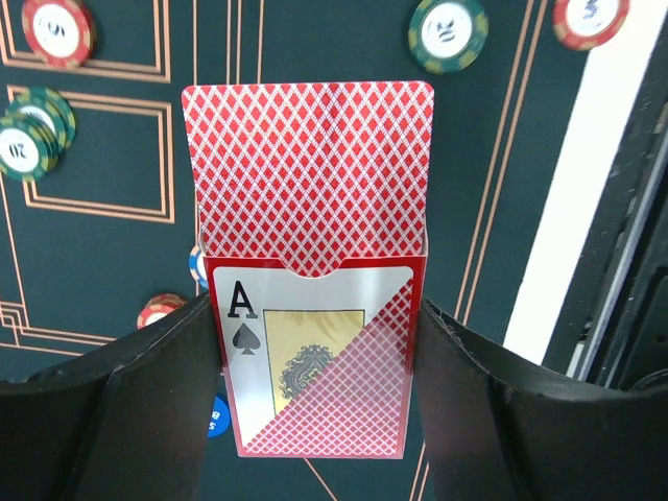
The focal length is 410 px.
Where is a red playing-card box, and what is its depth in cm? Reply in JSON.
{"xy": [309, 171], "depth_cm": 10.9}
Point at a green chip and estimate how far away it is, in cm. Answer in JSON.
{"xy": [449, 30], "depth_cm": 22.2}
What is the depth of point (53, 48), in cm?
23.9
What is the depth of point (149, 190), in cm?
27.9
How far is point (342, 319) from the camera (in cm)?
12.6
